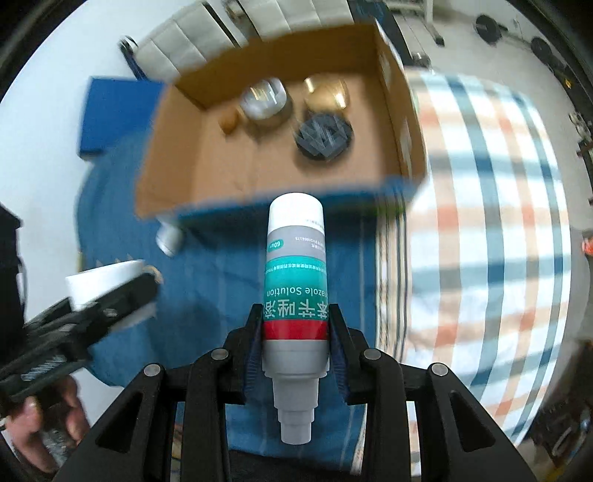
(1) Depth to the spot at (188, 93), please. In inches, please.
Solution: 12.1 inches
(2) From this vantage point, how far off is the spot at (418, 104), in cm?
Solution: 24.5 centimetres
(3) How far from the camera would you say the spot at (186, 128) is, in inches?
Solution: 12.4 inches
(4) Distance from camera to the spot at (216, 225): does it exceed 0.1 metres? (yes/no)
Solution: Yes
